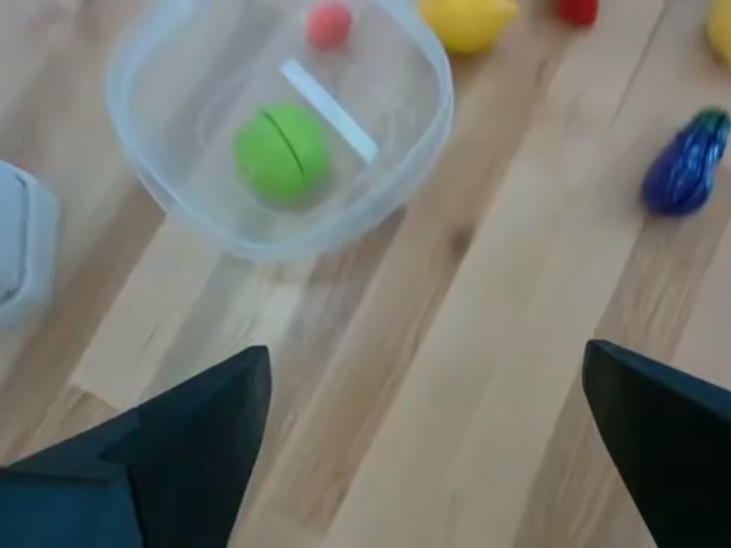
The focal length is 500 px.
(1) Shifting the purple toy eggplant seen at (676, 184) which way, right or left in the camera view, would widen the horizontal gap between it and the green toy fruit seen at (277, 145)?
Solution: right
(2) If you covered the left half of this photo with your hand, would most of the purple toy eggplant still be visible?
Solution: yes
